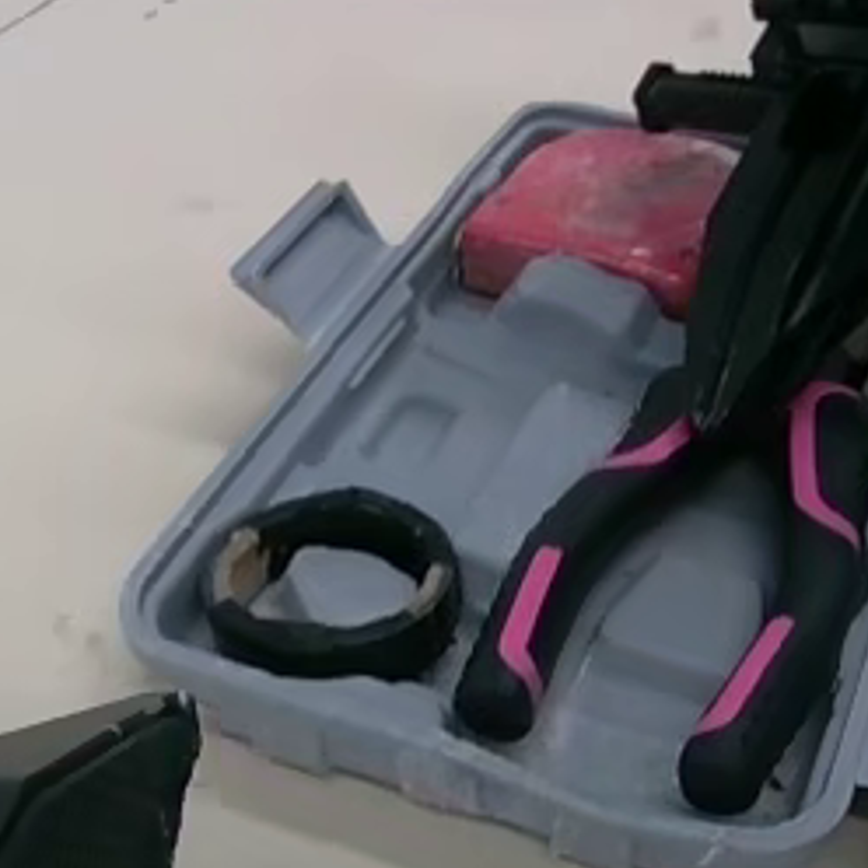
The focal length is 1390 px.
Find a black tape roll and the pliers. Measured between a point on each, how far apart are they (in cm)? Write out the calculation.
Black tape roll: at (365, 523), depth ≈ 24.3 cm
Pliers: at (824, 446), depth ≈ 25.0 cm
Offset in the image plane ≈ 8.3 cm
Depth offset = 25.0 - 24.3 = 0.7 cm
Distance = √(offset in the image plane² + depth offset²) = √(8.3² + 0.7²) = 8.3 cm
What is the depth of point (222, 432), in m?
0.286
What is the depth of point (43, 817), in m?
0.074
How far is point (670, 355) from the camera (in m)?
0.287
